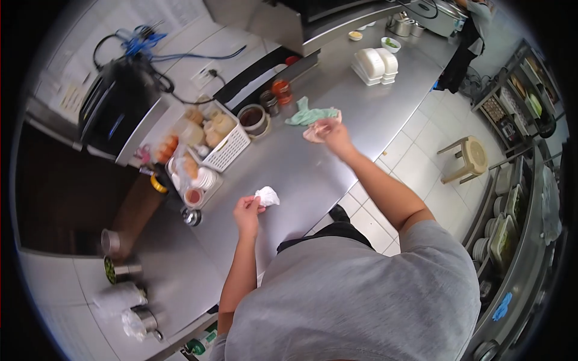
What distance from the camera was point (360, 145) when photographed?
2.802 feet

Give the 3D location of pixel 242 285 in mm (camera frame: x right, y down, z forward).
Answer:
(-110, 225, 362)

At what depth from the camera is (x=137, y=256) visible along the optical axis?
0.707 metres

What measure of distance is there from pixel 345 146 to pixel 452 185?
165.9cm

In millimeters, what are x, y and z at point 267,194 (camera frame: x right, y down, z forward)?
(-68, 25, 517)

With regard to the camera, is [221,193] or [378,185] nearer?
[378,185]

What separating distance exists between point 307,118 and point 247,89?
1.017 ft

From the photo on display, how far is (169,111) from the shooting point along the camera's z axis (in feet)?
1.838

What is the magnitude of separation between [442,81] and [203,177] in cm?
249.3

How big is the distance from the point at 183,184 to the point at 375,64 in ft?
2.710

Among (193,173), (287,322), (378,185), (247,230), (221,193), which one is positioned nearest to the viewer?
(287,322)

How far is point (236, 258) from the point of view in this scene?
41.2cm

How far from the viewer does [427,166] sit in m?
1.352

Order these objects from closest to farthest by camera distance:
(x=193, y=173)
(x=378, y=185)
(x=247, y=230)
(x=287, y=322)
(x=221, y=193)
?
1. (x=287, y=322)
2. (x=378, y=185)
3. (x=247, y=230)
4. (x=193, y=173)
5. (x=221, y=193)

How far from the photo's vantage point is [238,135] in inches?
22.30

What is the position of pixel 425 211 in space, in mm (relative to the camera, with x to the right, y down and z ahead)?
(284, 57, 313)

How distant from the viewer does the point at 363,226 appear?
1.336m

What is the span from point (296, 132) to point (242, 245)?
46.4cm

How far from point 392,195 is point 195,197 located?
566 millimetres

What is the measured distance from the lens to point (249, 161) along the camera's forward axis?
694 mm

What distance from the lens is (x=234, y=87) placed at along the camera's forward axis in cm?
66.7

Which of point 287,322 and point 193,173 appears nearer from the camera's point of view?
point 287,322
